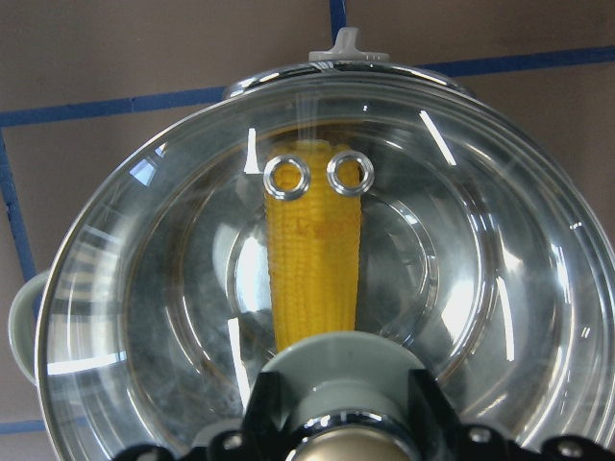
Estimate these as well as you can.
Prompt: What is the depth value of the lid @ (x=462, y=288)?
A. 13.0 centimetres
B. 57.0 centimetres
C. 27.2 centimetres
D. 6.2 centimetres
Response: C.

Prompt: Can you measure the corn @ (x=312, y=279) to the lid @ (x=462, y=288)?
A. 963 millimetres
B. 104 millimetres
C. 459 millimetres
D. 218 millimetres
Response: B.

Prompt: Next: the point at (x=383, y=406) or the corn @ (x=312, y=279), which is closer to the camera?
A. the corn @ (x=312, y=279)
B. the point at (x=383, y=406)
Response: B.

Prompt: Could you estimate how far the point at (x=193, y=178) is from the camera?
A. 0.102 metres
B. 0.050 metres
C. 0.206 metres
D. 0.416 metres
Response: C.

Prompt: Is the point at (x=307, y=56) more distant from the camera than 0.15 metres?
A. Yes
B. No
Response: A.

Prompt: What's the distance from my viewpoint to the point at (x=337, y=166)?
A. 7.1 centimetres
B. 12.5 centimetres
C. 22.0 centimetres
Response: C.

